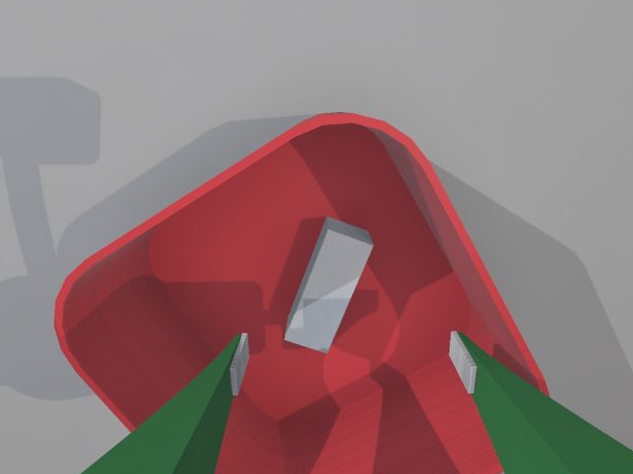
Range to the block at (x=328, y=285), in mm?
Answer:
208
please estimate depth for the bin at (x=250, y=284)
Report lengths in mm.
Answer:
237
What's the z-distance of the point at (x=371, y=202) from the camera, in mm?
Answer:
223
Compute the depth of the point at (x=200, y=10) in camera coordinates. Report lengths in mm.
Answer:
201
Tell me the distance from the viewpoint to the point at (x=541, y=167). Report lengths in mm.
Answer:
220
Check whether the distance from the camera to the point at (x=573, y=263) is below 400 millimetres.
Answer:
Yep
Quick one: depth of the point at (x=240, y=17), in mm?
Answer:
201
